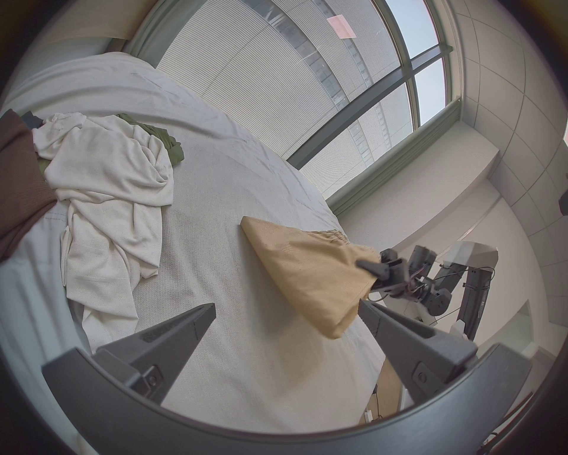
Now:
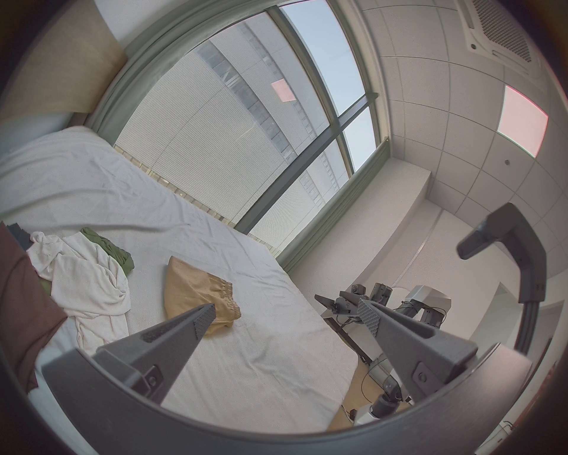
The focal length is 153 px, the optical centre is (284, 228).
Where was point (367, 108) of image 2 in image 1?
[440, 60]
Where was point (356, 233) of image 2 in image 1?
[412, 193]
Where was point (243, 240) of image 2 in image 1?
[296, 173]
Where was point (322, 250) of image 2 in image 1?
[371, 202]
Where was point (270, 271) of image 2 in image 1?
[323, 209]
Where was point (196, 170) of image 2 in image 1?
[250, 92]
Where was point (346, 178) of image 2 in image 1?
[411, 129]
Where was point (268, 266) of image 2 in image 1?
[321, 204]
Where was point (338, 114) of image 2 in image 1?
[410, 56]
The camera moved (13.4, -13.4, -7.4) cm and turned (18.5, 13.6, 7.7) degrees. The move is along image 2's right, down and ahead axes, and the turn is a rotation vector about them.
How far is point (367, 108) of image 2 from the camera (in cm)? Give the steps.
Match in image 1: (440, 60)
Lens distortion: too large to triangulate
Estimated depth ≈ 176.3 cm
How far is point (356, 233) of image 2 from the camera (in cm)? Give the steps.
Match in image 1: (412, 193)
Lens distortion: too large to triangulate
Estimated depth ≈ 213.5 cm
